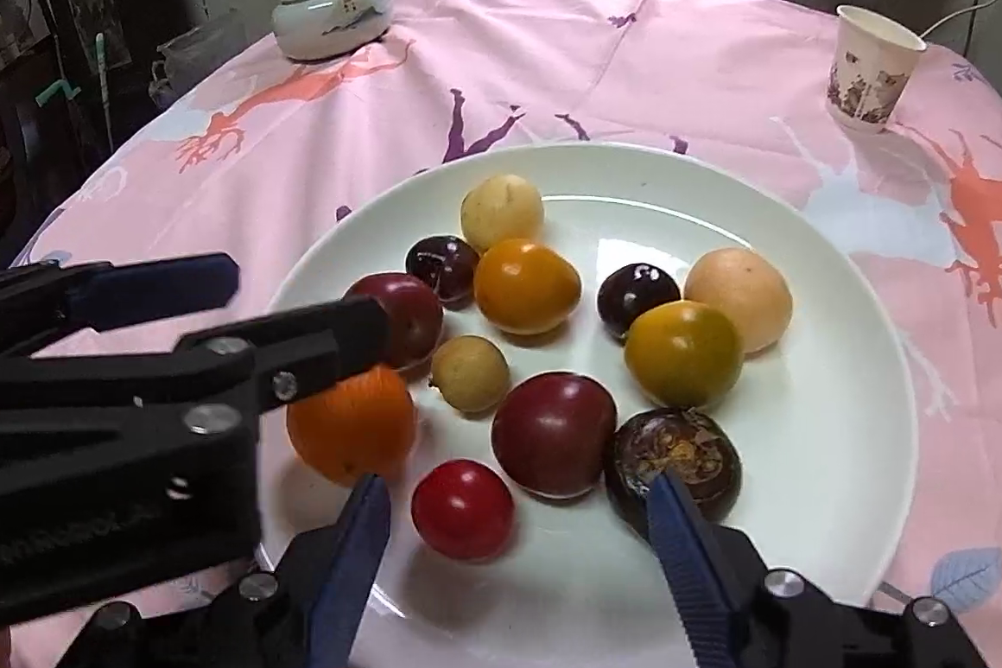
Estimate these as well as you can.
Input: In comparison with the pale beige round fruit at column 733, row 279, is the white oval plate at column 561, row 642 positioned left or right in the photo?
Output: left
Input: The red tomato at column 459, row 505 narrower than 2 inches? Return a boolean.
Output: true
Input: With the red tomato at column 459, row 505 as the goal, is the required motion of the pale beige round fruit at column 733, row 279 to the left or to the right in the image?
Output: left
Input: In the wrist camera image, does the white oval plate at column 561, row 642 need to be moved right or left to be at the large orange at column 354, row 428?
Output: left
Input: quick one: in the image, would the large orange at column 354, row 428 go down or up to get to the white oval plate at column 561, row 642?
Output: down
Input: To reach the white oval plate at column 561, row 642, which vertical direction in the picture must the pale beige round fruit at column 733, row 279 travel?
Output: down
